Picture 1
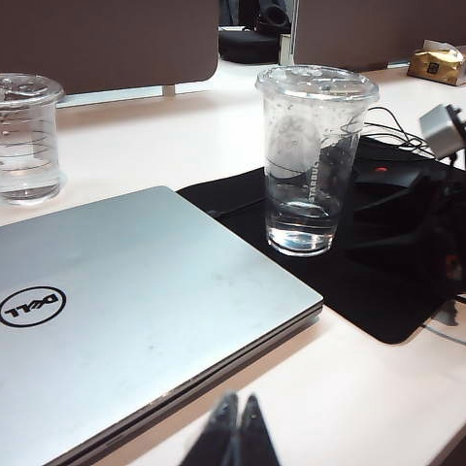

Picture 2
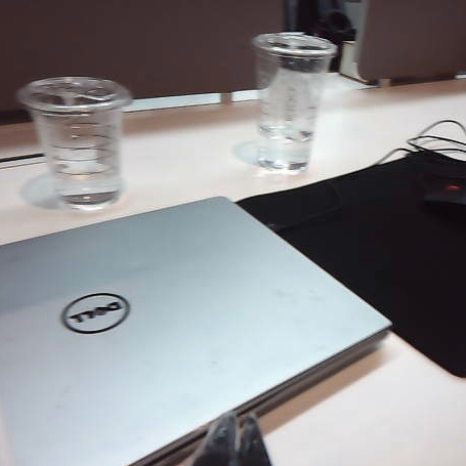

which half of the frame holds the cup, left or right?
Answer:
Left.
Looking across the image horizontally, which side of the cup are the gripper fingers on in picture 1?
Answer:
Left.
